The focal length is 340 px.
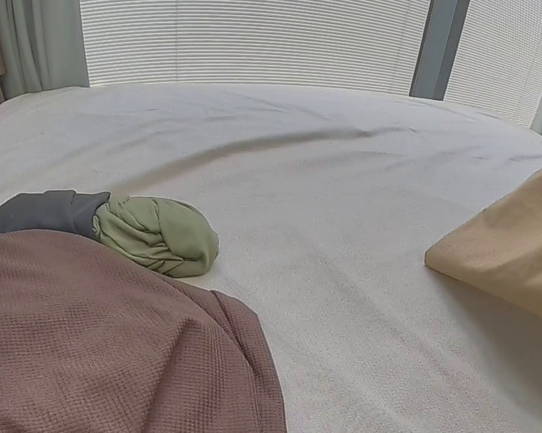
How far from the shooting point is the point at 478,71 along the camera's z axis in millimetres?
1358

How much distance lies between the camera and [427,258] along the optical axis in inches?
13.30

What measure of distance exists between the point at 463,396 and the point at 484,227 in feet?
0.592

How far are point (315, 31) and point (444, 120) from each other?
60.9 centimetres

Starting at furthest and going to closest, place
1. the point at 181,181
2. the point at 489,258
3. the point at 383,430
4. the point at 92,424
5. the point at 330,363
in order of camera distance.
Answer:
the point at 181,181 → the point at 489,258 → the point at 330,363 → the point at 383,430 → the point at 92,424

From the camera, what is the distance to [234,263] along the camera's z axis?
13.21 inches

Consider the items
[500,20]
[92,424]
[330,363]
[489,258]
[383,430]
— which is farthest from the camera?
[500,20]

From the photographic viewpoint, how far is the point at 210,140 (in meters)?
0.613

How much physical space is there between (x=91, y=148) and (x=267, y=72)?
0.870 metres

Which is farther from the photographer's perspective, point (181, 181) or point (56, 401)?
point (181, 181)

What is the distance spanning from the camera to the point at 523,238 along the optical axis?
257mm

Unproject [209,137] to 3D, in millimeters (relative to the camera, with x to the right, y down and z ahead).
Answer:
(-114, -144, 630)

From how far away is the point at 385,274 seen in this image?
32.7cm

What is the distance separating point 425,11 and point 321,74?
555mm

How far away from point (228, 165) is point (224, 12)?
2.938 feet

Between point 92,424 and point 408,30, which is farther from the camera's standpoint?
point 408,30

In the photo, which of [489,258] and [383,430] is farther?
[489,258]

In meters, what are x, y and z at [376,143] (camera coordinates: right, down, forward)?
(0.212, -0.155, 0.676)

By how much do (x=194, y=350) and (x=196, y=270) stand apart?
113mm

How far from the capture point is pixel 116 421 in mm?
156

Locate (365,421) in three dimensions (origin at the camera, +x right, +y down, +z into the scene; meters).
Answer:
(0.060, 0.138, 0.195)

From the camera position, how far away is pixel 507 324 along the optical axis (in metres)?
0.269

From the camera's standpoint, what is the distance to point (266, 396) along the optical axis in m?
0.209
